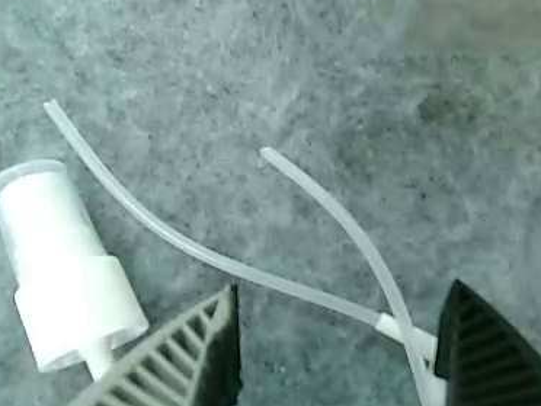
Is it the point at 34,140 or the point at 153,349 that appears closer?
the point at 153,349

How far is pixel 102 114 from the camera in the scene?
6.30 inches

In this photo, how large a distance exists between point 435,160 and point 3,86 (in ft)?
0.34

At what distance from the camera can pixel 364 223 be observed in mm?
154

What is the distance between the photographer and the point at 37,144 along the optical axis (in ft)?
0.52

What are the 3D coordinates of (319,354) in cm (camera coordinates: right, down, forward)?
(1.1, 3.4, 14.7)

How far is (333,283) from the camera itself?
15.1 cm

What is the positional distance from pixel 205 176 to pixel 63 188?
3.2 centimetres

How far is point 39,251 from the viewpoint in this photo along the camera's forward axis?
5.61 inches

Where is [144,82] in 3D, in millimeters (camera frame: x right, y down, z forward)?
(-30, -29, 162)

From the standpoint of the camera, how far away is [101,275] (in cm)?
14.1

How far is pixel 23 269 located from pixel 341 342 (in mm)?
71

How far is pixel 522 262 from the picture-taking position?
153mm

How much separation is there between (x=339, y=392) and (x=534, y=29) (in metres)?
0.10

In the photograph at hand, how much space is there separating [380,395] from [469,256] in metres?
0.04

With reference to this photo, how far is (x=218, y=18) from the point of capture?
0.17 meters

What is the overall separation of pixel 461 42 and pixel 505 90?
1.6 centimetres

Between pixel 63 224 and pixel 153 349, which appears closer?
pixel 153 349

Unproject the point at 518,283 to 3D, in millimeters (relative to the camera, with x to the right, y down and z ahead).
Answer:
(59, 19, 152)

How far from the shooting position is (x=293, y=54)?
0.16m
